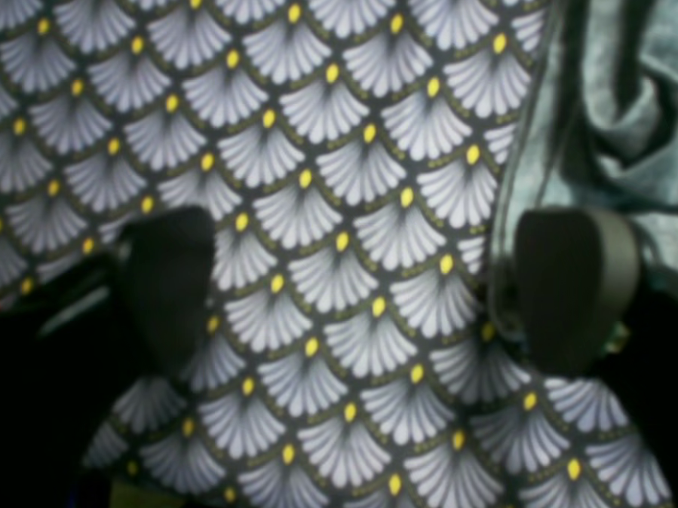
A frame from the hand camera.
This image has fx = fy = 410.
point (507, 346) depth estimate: 14 centimetres
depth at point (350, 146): 15 centimetres
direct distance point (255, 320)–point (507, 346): 9 centimetres
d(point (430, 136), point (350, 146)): 3 centimetres
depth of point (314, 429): 15 centimetres
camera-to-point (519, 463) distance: 13 centimetres
